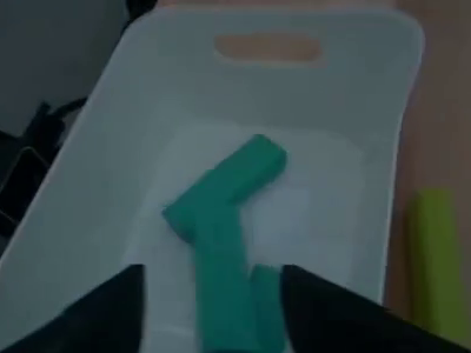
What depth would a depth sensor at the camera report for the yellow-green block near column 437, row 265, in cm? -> 16.9
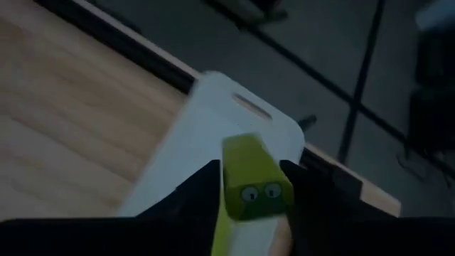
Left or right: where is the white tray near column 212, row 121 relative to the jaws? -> left
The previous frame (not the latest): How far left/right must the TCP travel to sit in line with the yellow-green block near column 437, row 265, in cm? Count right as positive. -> +10.5
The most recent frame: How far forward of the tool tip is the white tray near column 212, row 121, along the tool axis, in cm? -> 15.9
